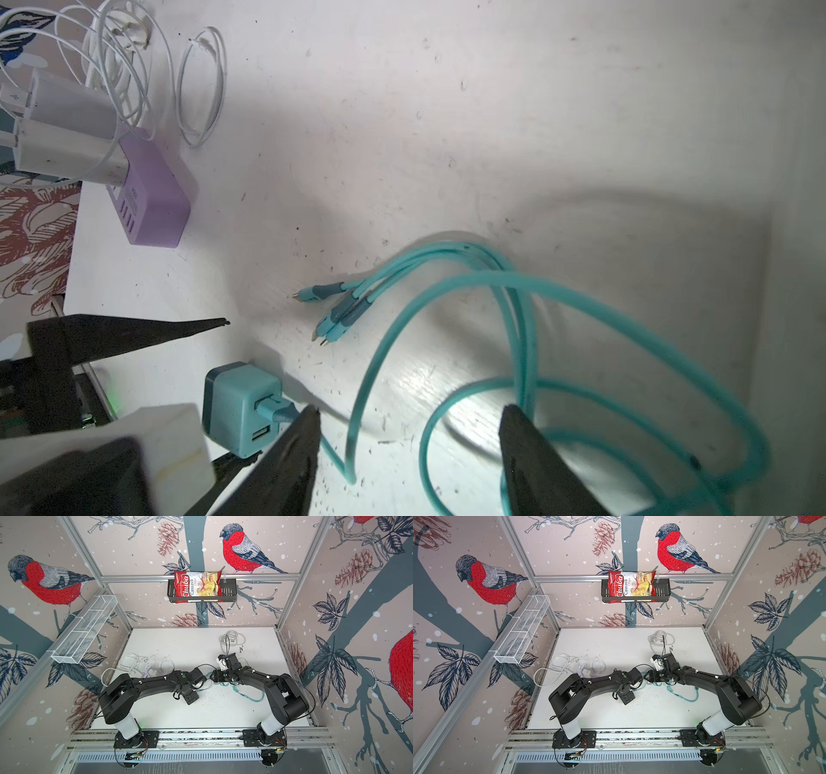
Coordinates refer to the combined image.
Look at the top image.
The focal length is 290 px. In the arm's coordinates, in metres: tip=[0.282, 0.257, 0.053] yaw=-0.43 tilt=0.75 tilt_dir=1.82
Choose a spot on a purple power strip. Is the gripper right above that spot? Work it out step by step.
Purple power strip: at (151, 201)
Spot straight below the gripper: (456, 381)
Error right in the picture: about -0.255 m
Error up in the picture: about 0.105 m
Picture right, in the arm's axes = (cos(yaw), sin(yaw)) = (cos(-0.43), sin(-0.43)) = (0.909, -0.417)
Picture up, in the arm's axes = (-sin(yaw), cos(yaw)) = (0.417, 0.909)
Move = error right * picture right + error up * picture up = -0.255 * (0.909, -0.417) + 0.105 * (0.417, 0.909) = (-0.188, 0.202) m
Target = tip + move = (0.282, 0.257) + (-0.188, 0.202) = (0.094, 0.459) m
Distance to move = sqrt((-0.188)^2 + 0.202^2) = 0.276 m
Lined up (within 0.02 m)? 0.276 >= 0.02, so no
